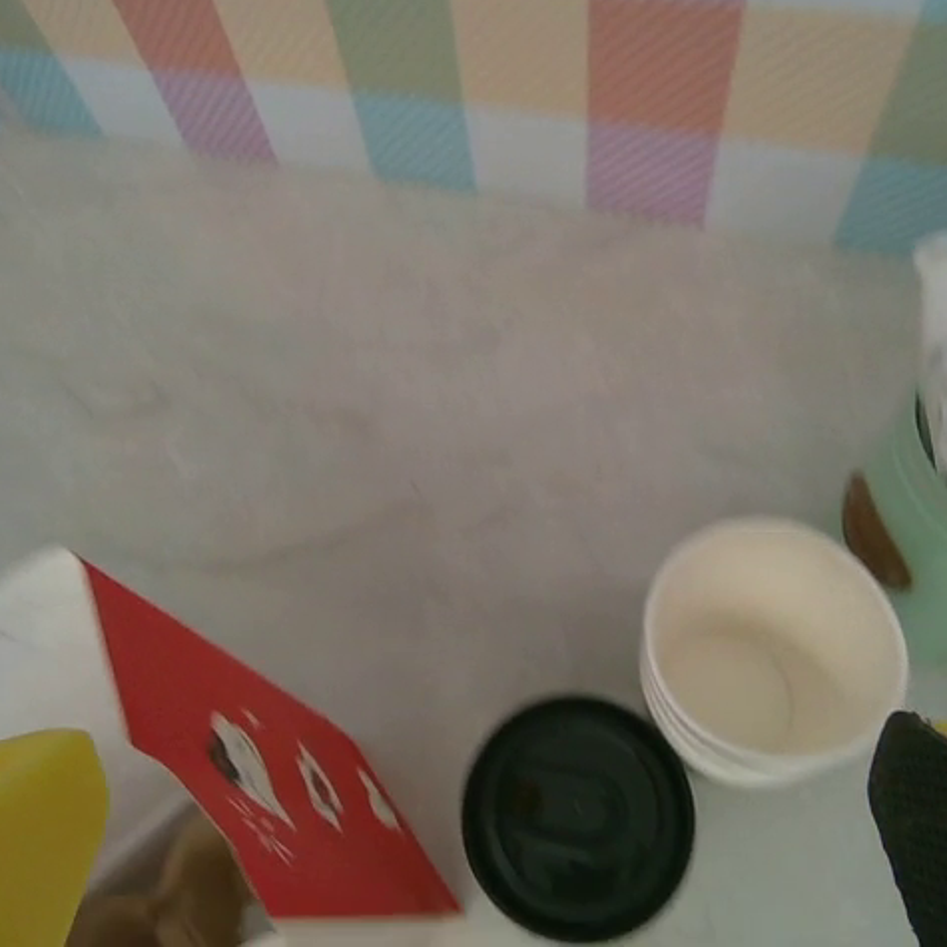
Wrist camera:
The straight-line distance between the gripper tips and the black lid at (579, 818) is 0.219 meters.
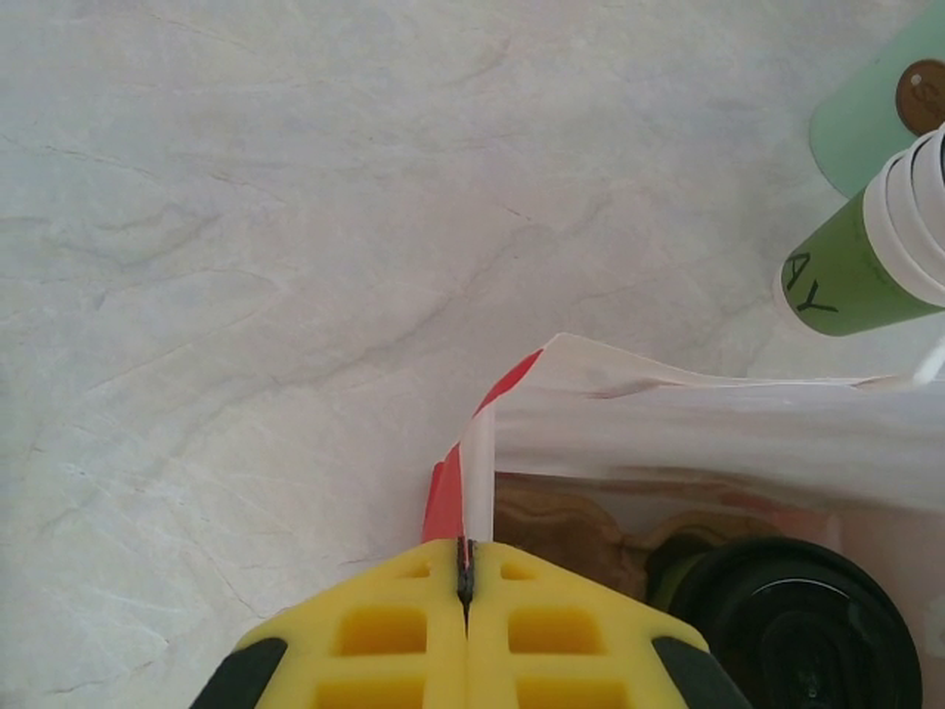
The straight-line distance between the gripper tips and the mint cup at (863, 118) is 0.438 meters.
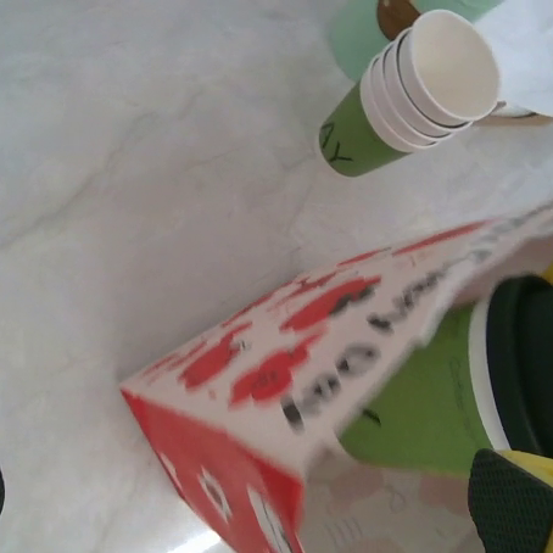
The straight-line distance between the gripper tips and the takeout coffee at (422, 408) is 0.124 meters.
